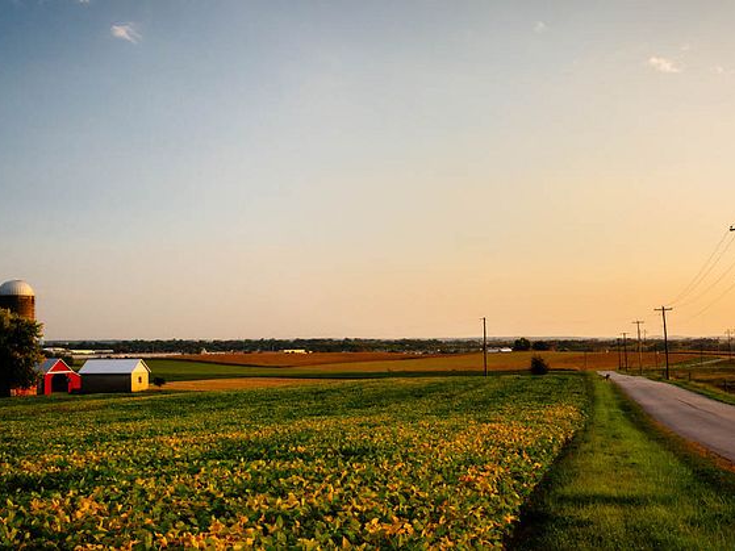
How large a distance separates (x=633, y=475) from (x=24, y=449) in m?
16.3

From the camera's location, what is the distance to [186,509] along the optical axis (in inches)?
293

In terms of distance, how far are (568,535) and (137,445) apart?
10618 mm

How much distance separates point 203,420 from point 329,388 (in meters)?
30.3

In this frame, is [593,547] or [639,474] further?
[639,474]

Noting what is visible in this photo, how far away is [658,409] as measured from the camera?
1561 inches

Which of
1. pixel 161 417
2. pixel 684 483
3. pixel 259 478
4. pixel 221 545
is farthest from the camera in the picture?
pixel 161 417

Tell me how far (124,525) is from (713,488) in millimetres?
13776

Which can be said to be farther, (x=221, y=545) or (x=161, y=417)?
(x=161, y=417)

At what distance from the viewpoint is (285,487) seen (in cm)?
876

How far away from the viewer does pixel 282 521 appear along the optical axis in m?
6.72

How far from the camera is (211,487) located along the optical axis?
8.47 metres

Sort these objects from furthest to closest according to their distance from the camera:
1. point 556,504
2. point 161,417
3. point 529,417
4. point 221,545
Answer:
point 161,417 → point 529,417 → point 556,504 → point 221,545

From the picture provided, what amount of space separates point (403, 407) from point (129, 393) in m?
53.7

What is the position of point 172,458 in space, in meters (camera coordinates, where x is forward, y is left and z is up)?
(12.74, 4.03, -3.80)

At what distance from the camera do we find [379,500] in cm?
826

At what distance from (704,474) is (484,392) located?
30555 millimetres

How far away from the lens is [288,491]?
8.49 metres

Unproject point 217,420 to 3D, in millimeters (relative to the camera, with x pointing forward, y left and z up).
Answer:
(28332, 6913, -6690)

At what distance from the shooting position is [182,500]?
777 cm

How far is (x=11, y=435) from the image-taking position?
23119 millimetres

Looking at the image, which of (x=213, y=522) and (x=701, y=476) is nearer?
(x=213, y=522)

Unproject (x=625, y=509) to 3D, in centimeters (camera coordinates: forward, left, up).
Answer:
(1228, -517, -470)
